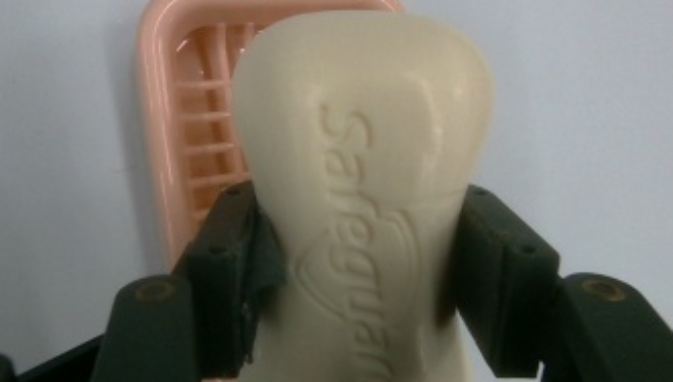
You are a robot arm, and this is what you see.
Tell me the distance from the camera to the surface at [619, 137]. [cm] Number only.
23.7
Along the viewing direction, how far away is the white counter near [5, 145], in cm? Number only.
12.5
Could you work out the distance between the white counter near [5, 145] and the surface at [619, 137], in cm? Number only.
27.0
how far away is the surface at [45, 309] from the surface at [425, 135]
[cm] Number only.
13.0
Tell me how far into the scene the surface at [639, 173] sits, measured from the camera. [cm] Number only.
24.7
